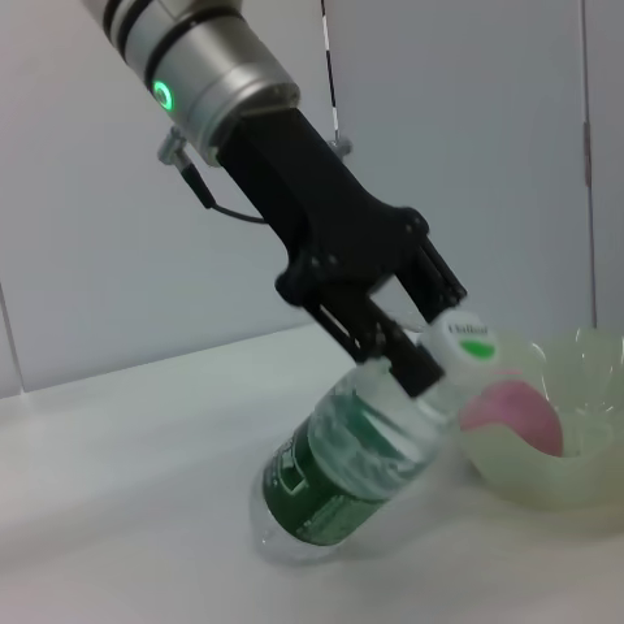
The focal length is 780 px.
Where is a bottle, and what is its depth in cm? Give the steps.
Location: (371, 438)
Edges: (328, 394), (413, 479)
Size in pixels = √((413 − 328)² + (479 − 394)²) = 120 px
Real size ≈ 5.8 cm
Distance = focal length × real size / size in pixels = 780 × 5.8 / 120 = 37.7 cm
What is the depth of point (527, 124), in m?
0.649
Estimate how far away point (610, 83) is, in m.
0.566
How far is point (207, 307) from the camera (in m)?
0.910
